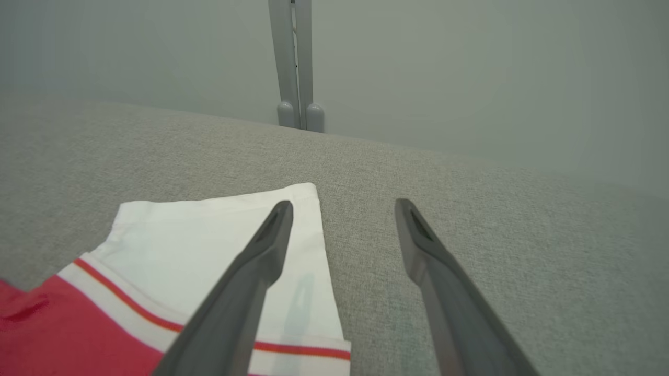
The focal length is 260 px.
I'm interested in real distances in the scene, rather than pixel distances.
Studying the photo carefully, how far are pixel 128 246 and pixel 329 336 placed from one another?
0.444 ft

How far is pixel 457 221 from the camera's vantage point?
0.197 m

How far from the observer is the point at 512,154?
0.536 meters

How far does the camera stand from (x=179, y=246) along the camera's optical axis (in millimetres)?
161

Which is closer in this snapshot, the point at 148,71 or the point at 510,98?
the point at 510,98

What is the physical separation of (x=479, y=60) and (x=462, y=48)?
0.123 ft

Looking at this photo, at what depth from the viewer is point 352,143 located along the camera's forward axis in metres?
0.288

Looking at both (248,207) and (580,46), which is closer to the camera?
(248,207)

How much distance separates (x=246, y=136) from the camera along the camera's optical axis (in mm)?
278

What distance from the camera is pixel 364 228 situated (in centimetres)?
18.5

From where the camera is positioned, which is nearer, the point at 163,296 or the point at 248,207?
the point at 163,296

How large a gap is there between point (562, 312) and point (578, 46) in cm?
45.3

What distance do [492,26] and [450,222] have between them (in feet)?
1.251

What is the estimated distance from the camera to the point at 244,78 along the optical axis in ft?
1.806

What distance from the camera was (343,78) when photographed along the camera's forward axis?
0.514 metres

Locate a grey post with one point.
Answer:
(304, 64)

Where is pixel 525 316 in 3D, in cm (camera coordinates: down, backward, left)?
(7.6, -14.8, -11.1)

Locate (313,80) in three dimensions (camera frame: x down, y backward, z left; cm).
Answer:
(-22.0, -53.2, 4.3)
